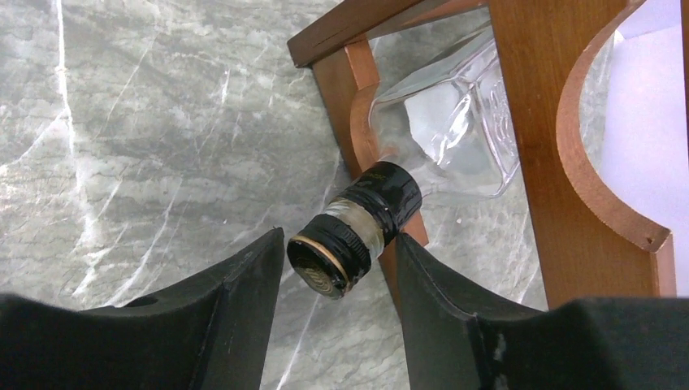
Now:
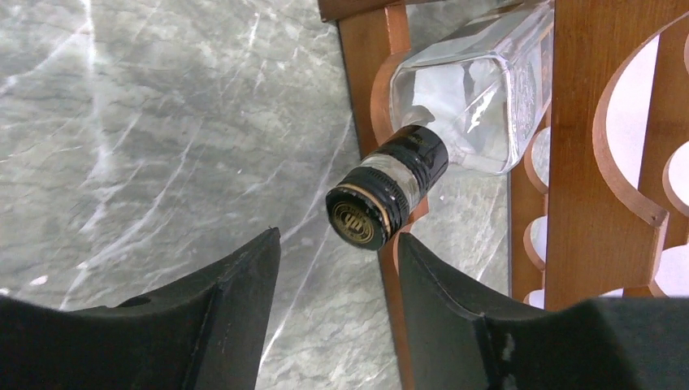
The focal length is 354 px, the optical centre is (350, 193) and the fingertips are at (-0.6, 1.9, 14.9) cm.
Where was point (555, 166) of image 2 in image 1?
[530, 188]
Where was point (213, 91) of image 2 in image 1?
[190, 150]
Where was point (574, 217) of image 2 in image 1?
[563, 243]
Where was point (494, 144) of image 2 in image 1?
[479, 167]
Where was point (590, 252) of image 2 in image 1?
[587, 282]
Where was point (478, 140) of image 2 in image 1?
[460, 166]
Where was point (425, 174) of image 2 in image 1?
[389, 214]
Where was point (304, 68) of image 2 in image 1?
[282, 114]
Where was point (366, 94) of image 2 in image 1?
[346, 130]
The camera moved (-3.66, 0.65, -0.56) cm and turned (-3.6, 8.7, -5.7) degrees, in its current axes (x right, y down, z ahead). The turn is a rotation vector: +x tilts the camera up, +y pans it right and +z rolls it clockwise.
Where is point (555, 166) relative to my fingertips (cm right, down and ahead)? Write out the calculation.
Same point in image 1: (530, 188)
Lens distortion: small
Without the rotation = (530, 188) rotated by (3.6, -8.7, 5.7) degrees = (468, 181)
Disparity in x = 468 - 555 = -87 px
Pixels from centre = 468 - 350 = 118 px
Depth = (focal length * move right - pixels from centre * move ahead) / disparity = (354 * (-3.66) - 118 * (-0.56)) / (-87) = (-1295.64 - (-66.08)) / (-87) = -1229.56 / (-87) = 14.1 cm
Right of the camera = (x - centre x) * depth / focal length = (555 - 350) * 14.1 / 354 = 8.2 cm
Down from the camera = (y - centre y) * depth / focal length = (166 - 193) * 14.1 / 354 = -1.1 cm
From the fingertips = (right, down, depth) - fingertips = (8.2, -1.1, 14.1) - (-0.6, 1.9, 14.9) = (8.8, -3.0, -0.8) cm
Between the fingers? no
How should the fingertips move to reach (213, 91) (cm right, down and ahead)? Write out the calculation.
Same point in image 1: (190, 150)
Lens distortion: small
Without the rotation = (190, 150) rotated by (3.6, -8.7, 5.7) degrees = (125, 102)
Disparity in x = 125 - 213 = -88 px
Pixels from centre = 125 - 350 = -225 px
Depth = (focal length * move right - pixels from centre * move ahead) / disparity = (354 * (-3.66) - (-225) * (-0.56)) / (-88) = (-1295.64 - 126) / (-88) = -1421.64 / (-88) = 16.2 cm
Right of the camera = (x - centre x) * depth / focal length = (213 - 350) * 16.2 / 354 = -6.3 cm
Down from the camera = (y - centre y) * depth / focal length = (91 - 193) * 16.2 / 354 = -4.7 cm
From the fingertips = (right, down, depth) - fingertips = (-6.3, -4.7, 16.2) - (-0.6, 1.9, 14.9) = (-5.7, -6.6, 1.3) cm
Between the fingers? no
